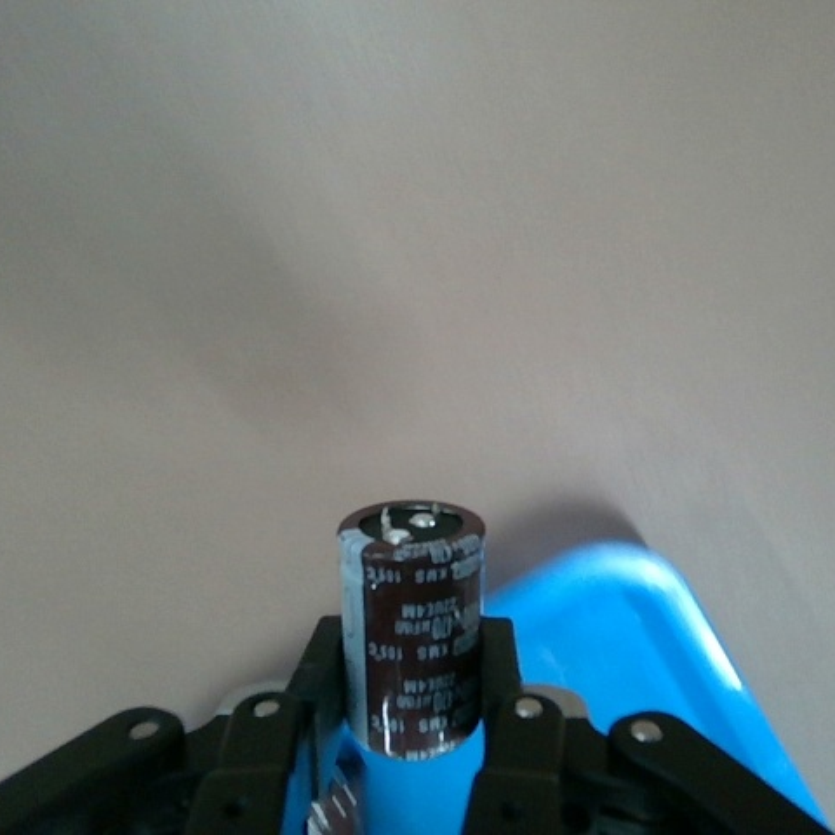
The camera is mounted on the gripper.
Query: From the image, estimate how long the dark cylindrical capacitor really is. Report lengths in cm. Number only.
Result: 5.3
Query: will need to grip the dark cylindrical capacitor, how wide is it
Report lengths in cm. Number only.
Result: 2.9
